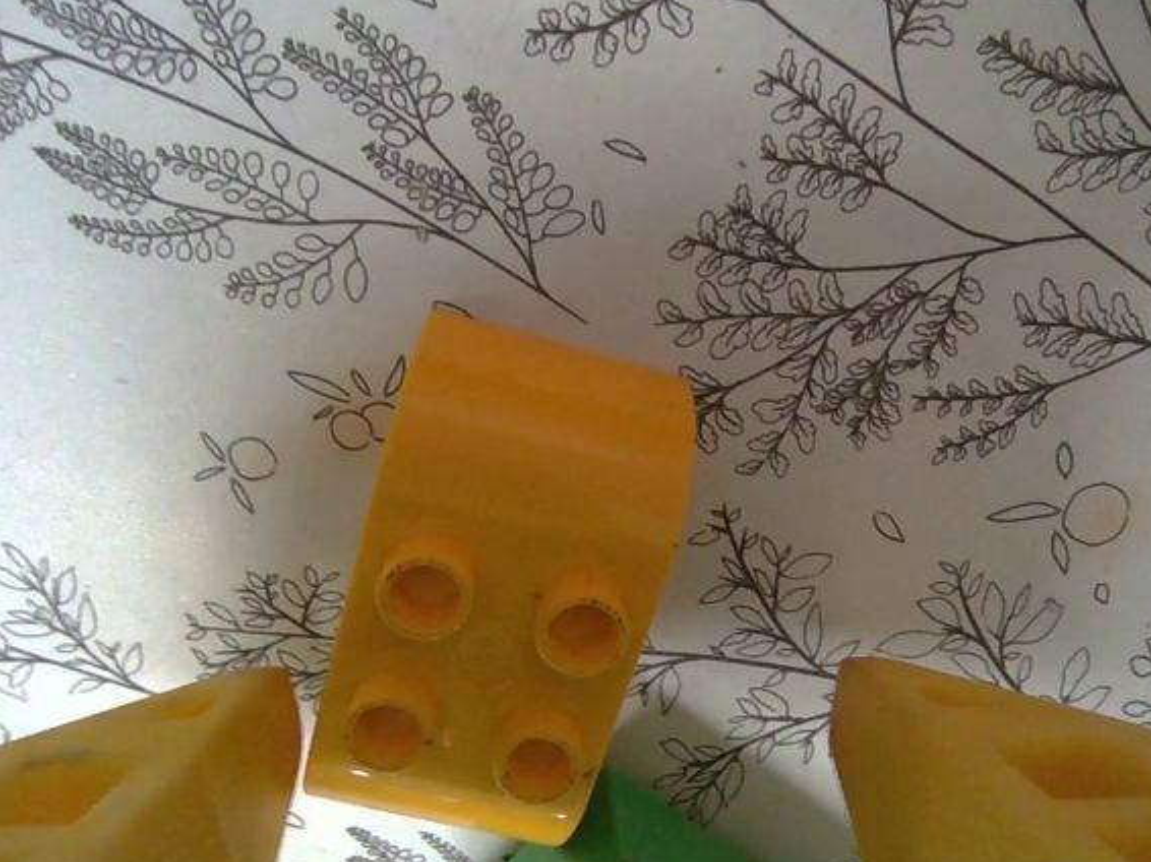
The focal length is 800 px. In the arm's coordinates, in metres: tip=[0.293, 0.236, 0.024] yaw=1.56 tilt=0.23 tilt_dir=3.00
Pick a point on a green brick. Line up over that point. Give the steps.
Green brick: at (613, 854)
Spot straight below the gripper: (567, 702)
Error right in the picture: about 0.005 m
Error up in the picture: about -0.019 m
Picture right, in the arm's axes = (cos(yaw), sin(yaw)) = (cos(1.56), sin(1.56)) = (0.011, 1.000)
Picture up, in the arm's axes = (-sin(yaw), cos(yaw)) = (-1.000, 0.011)
Move = error right * picture right + error up * picture up = 0.005 * (0.011, 1.000) + (-0.019) * (-1.000, 0.011) = (0.019, 0.005) m
New position = tip + move = (0.293, 0.236) + (0.019, 0.005) = (0.312, 0.241) m
Distance to move = sqrt(0.019^2 + 0.005^2) = 0.01965 m
Lined up already (within 0.02 m)? 0.01965 < 0.02, so yes
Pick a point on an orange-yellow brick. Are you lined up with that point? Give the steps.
Orange-yellow brick: at (513, 586)
Spot straight below the gripper: (567, 702)
Error right in the picture: about -0.005 m
Error up in the picture: about 0.019 m
Picture right, in the arm's axes = (cos(yaw), sin(yaw)) = (cos(1.56), sin(1.56)) = (0.011, 1.000)
Picture up, in the arm's axes = (-sin(yaw), cos(yaw)) = (-1.000, 0.011)
Move = error right * picture right + error up * picture up = -0.005 * (0.011, 1.000) + 0.019 * (-1.000, 0.011) = (-0.019, -0.005) m
New position = tip + move = (0.293, 0.236) + (-0.019, -0.005) = (0.274, 0.231) m
Distance to move = sqrt((-0.019)^2 + (-0.005)^2) = 0.01965 m
Lined up (within 0.02 m)? 0.01965 < 0.02, so yes
